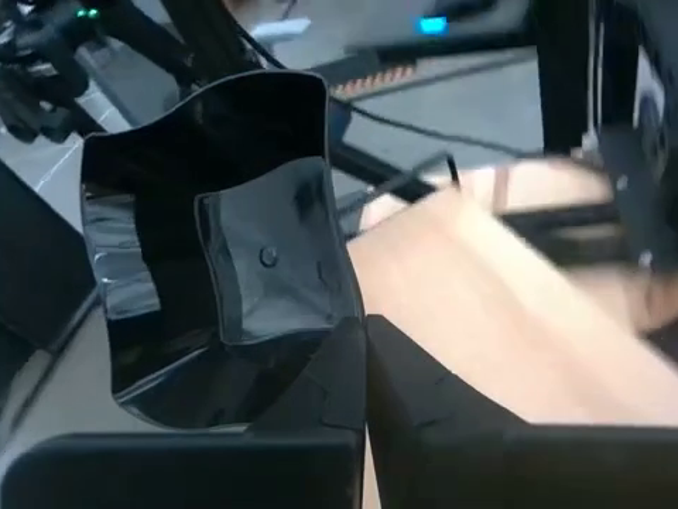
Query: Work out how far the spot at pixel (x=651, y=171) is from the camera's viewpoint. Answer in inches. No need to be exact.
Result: around 19 in
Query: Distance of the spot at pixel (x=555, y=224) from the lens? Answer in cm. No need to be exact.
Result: around 49 cm
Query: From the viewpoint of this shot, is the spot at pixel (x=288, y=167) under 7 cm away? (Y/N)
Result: N
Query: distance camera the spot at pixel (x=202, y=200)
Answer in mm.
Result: around 161 mm
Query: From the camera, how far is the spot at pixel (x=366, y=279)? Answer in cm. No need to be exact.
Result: around 36 cm
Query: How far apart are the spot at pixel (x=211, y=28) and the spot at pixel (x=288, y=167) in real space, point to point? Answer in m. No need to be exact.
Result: around 0.26 m
